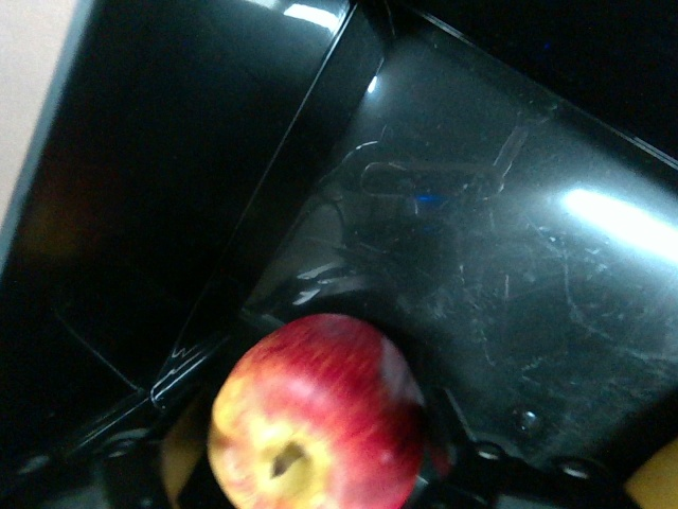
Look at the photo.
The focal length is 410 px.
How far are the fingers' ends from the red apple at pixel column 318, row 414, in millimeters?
47 mm

